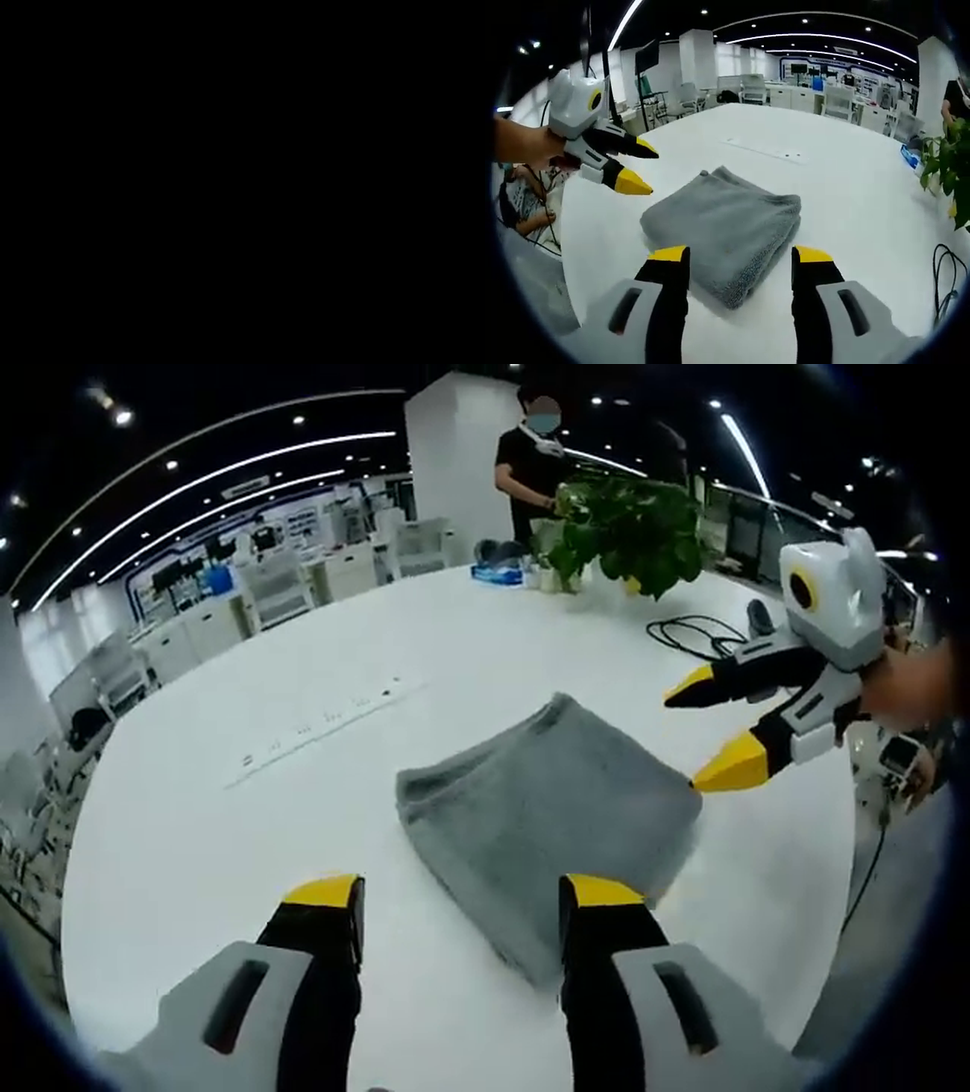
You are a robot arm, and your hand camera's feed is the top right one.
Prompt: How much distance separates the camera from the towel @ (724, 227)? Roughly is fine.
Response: 19 cm.

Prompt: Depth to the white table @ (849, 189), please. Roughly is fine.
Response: 28 cm.

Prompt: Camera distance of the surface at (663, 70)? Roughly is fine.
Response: 371 cm.

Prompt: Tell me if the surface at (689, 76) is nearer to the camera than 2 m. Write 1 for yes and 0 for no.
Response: 0

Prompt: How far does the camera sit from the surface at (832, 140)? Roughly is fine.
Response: 49 cm.

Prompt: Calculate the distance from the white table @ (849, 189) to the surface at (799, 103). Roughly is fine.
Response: 257 cm.

